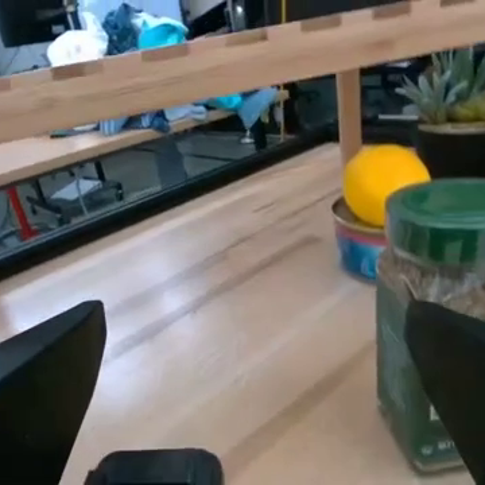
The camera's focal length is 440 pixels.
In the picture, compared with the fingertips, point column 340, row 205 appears higher.
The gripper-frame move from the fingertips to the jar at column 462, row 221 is 67 mm to the right, 18 mm up and 31 mm forward.
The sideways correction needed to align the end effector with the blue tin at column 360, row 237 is 89 mm to the right.
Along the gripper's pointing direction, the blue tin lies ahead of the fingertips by 178 mm.
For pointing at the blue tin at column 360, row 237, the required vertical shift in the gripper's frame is down.
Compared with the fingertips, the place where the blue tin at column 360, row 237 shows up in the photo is higher.
